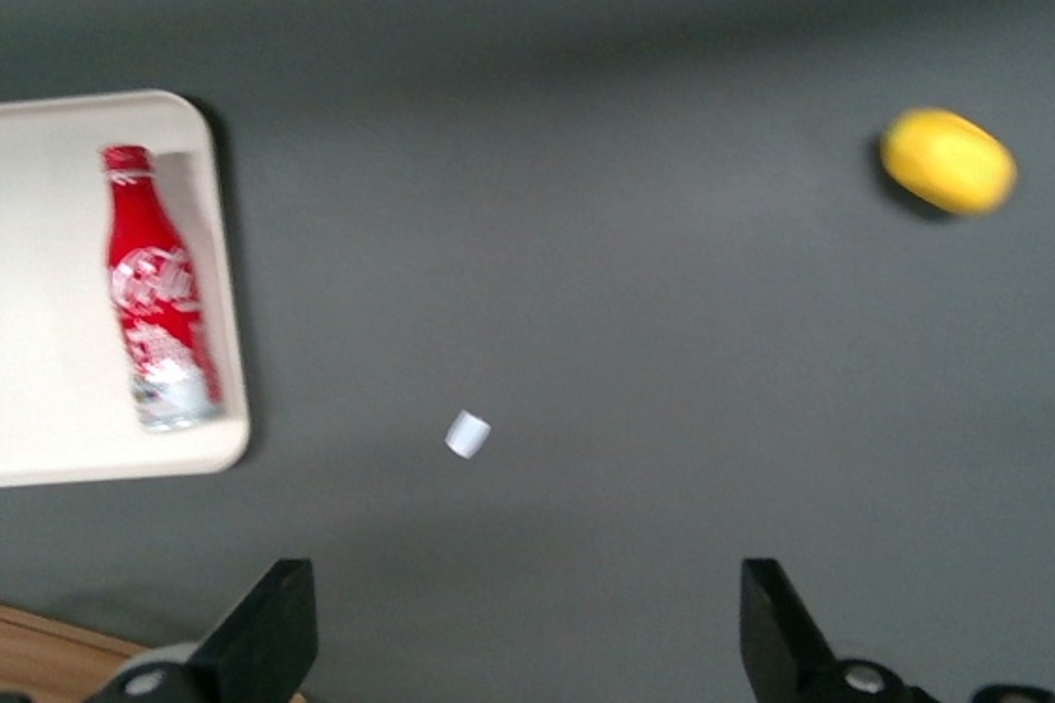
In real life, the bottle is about 19.5 cm long.
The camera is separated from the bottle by 48.1 cm.
